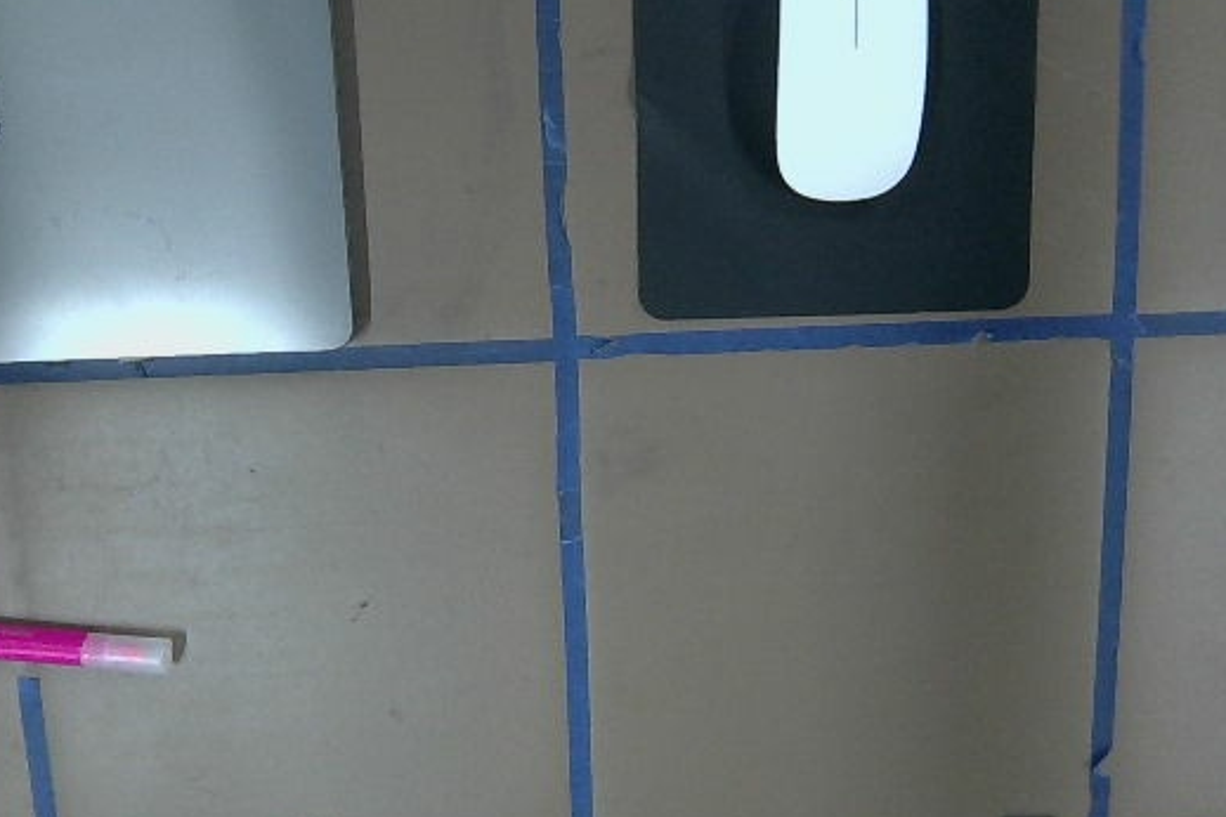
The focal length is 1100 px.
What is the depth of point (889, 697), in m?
0.499
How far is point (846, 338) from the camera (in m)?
0.469
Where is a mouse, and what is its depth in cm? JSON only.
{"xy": [851, 38], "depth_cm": 42.7}
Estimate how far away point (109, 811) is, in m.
0.508
